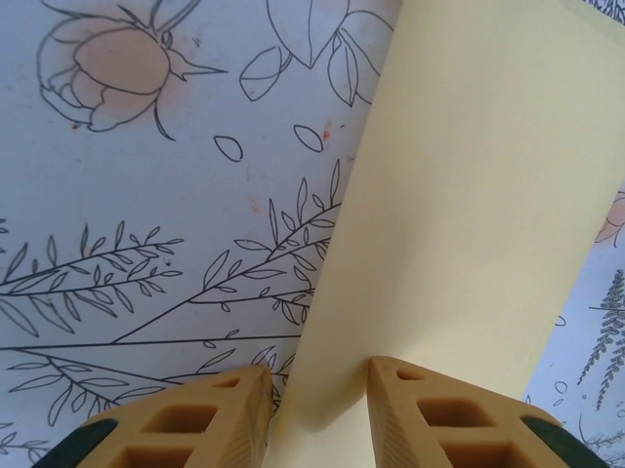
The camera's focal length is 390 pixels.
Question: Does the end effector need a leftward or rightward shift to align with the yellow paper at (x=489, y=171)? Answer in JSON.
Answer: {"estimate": "right"}

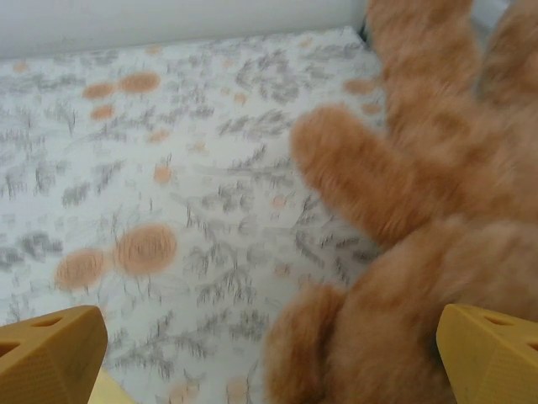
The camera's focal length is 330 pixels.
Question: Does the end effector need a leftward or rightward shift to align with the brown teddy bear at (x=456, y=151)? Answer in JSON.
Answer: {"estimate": "right"}

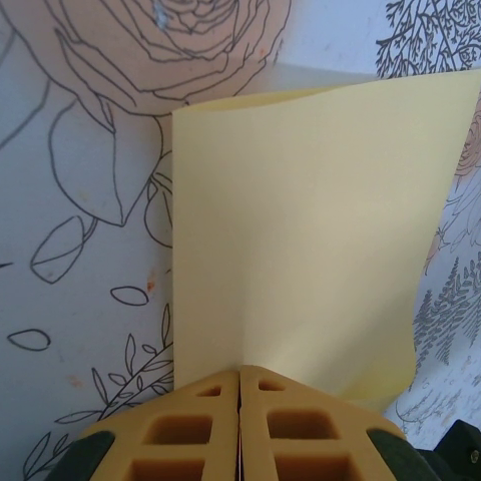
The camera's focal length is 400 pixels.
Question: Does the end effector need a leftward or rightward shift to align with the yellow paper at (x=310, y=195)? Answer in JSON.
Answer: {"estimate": "right"}

